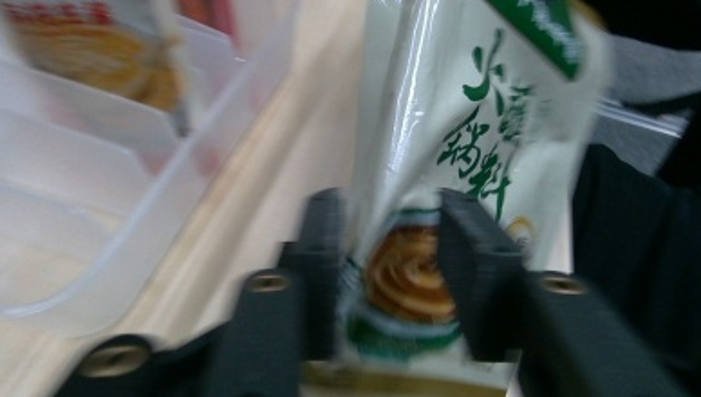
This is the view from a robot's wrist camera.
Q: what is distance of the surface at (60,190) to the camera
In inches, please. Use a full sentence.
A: The distance between the lens and the surface at (60,190) is 7.9 inches.
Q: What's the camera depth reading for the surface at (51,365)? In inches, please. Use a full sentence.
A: The estimated depth of the surface at (51,365) from the camera is 6.2 inches.
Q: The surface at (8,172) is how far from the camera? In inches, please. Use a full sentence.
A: From the lens, the surface at (8,172) is about 7.9 inches away.
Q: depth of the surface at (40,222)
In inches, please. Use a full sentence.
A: From the lens, the surface at (40,222) is about 7.6 inches away.
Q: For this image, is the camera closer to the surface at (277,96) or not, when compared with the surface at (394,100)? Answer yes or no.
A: No
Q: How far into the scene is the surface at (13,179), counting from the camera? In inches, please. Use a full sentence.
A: The z-distance from the camera to the surface at (13,179) is 7.9 inches.
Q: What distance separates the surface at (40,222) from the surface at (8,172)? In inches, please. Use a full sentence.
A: As the crow flies, the surface at (40,222) to the surface at (8,172) is 1.4 inches.
